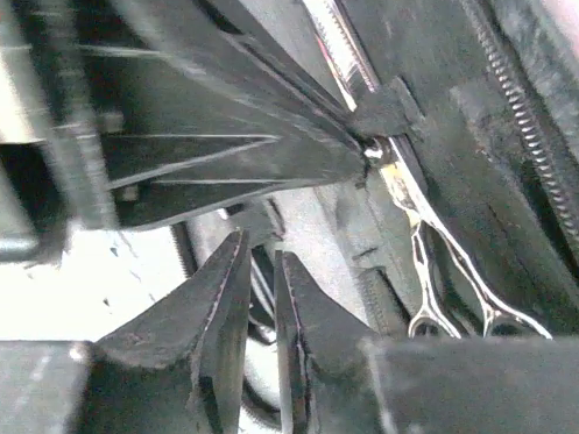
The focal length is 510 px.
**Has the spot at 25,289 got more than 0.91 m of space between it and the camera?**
No.

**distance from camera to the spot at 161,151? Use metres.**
0.13 m.

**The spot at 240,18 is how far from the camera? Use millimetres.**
124 mm.

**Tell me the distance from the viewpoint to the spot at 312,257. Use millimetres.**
212 mm.

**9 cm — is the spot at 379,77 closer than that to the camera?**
No.

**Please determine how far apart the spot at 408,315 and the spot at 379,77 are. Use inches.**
3 in.

